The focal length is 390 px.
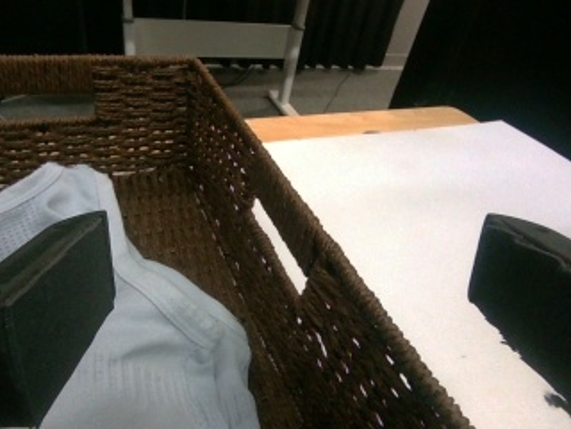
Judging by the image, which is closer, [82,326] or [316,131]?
[82,326]

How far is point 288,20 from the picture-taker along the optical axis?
218.3cm

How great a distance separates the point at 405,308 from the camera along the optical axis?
322 mm

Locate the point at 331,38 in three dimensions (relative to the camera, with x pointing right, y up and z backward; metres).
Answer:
(0.286, 1.120, -2.485)

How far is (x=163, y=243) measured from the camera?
312 millimetres

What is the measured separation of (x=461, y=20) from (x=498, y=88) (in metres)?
0.278

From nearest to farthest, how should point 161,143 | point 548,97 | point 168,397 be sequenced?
point 168,397, point 161,143, point 548,97

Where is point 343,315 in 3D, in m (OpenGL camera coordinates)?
(0.026, -0.045, -0.177)

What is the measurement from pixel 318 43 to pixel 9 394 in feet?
8.767

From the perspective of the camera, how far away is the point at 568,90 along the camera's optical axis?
118.0cm

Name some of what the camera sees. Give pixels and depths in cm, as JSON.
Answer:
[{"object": "bench", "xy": [411, 206], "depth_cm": 43.8}, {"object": "soft light blue cloth", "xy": [143, 356], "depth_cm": 17.8}]

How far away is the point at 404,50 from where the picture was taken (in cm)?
292.0

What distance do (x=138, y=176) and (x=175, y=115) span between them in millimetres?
72

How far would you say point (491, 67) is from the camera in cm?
141.3

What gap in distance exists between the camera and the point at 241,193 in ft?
0.871

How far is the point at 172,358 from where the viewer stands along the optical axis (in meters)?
0.192

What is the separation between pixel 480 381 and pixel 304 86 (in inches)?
87.85

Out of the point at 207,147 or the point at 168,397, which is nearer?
the point at 168,397
